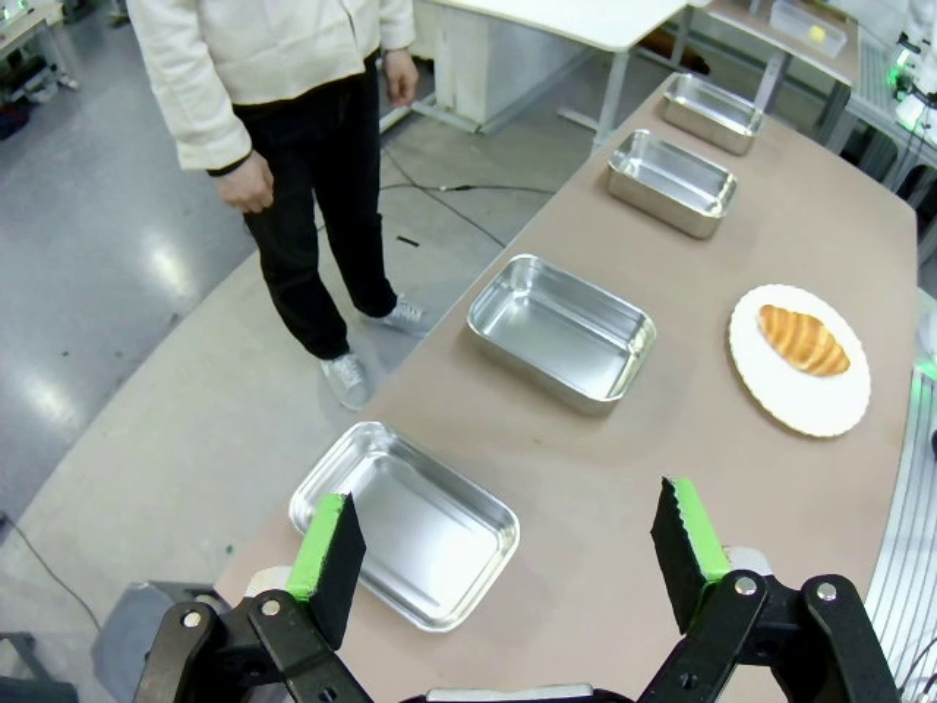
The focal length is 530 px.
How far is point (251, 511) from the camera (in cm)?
139.7
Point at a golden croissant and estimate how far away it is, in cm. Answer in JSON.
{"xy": [798, 336], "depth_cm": 57.2}
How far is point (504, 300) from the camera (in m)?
0.60
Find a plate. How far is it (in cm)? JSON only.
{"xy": [814, 406], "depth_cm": 54.9}
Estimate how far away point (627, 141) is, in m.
0.73
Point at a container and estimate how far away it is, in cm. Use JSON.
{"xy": [564, 333], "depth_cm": 59.7}
